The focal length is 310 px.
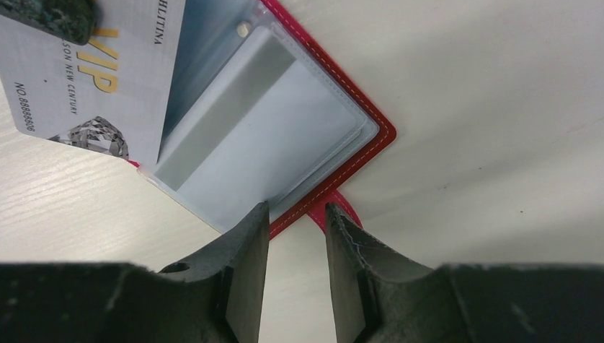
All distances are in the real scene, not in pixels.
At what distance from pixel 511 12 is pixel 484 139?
53mm

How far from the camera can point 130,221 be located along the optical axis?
17.7 centimetres

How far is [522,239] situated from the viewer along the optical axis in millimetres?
174

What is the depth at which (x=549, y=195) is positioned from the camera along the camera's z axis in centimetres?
16.0

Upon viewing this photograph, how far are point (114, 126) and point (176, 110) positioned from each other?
2.6 cm

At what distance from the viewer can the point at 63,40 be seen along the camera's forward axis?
10.2 cm

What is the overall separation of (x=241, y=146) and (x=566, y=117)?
0.147 m

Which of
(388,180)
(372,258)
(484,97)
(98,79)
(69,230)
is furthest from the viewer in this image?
(69,230)

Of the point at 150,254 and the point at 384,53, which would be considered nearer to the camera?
the point at 384,53

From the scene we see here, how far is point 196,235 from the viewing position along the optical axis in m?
0.180

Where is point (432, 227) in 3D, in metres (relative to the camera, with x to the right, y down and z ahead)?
(0.072, 0.031, 0.172)

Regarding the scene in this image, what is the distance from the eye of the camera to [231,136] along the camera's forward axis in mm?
137

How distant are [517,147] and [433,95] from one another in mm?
51

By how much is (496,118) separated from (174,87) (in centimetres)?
14.4

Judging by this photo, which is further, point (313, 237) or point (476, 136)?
point (313, 237)

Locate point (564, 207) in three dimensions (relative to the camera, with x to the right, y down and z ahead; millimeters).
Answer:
(138, 19, 163)

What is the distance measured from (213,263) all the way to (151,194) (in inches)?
4.34

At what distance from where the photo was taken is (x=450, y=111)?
14.1 cm

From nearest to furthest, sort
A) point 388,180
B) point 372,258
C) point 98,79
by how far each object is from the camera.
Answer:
point 372,258, point 98,79, point 388,180

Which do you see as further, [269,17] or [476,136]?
[476,136]

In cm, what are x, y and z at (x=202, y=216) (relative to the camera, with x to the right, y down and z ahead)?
(-5.0, 2.3, 15.7)

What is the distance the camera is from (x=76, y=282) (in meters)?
0.033

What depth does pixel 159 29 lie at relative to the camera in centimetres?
10.1
